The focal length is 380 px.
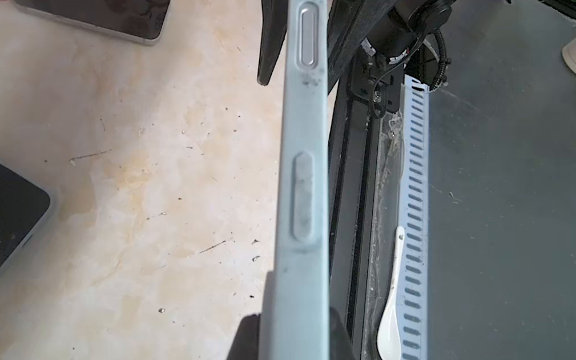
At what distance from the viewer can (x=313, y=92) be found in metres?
0.087

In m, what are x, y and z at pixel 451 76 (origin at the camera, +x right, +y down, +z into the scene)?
(0.240, -0.144, 0.548)

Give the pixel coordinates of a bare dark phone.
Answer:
[93, 0]

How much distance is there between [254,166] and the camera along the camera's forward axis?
40.2 centimetres

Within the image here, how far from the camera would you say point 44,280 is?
311 millimetres

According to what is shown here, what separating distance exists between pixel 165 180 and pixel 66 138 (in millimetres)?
95

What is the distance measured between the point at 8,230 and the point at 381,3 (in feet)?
1.029

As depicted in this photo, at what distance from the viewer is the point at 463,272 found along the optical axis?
0.441 metres

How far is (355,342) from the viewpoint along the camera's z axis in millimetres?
378

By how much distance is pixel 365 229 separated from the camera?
419 millimetres

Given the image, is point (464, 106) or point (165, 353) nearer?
point (165, 353)

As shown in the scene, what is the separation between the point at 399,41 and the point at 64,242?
1.342 ft

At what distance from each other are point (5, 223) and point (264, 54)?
10.26 inches

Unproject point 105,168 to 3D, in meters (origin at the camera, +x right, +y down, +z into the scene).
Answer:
(-0.166, -0.012, 0.351)

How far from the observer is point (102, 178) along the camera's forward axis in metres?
0.348

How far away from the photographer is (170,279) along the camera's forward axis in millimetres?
342

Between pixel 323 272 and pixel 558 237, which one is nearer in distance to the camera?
pixel 323 272

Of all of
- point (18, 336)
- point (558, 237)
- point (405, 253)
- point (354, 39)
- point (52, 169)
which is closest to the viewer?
point (354, 39)
